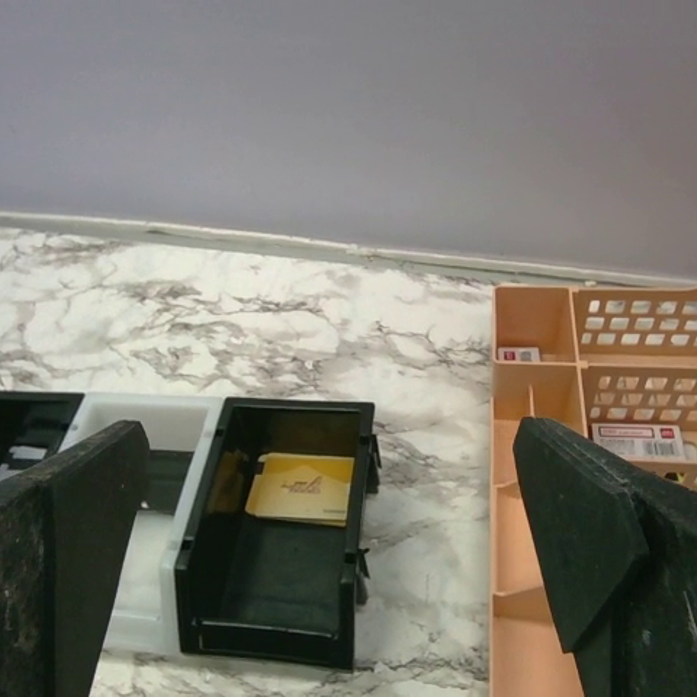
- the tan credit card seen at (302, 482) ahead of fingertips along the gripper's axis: 7 inches
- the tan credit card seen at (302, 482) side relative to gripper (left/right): left
